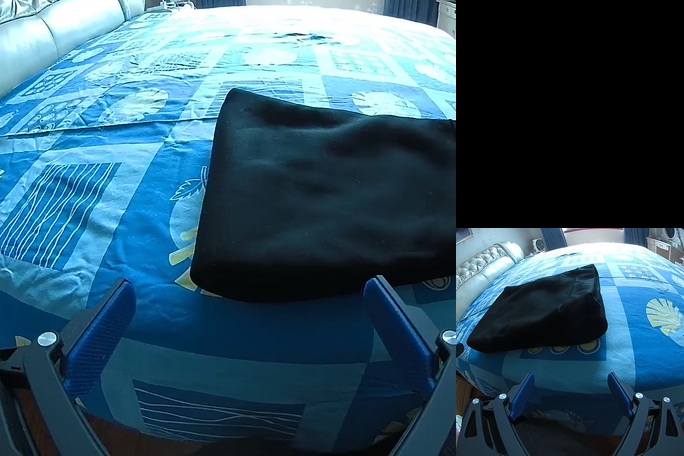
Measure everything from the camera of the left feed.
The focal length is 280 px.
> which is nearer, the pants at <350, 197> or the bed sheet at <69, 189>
The pants.
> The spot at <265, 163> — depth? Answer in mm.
About 216 millimeters.
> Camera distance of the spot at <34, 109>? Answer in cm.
About 51.8 centimeters.
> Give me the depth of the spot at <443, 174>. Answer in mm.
About 195 millimeters.
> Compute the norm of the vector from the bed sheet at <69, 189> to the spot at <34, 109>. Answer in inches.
About 16.8 inches.
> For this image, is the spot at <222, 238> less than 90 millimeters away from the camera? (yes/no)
No.
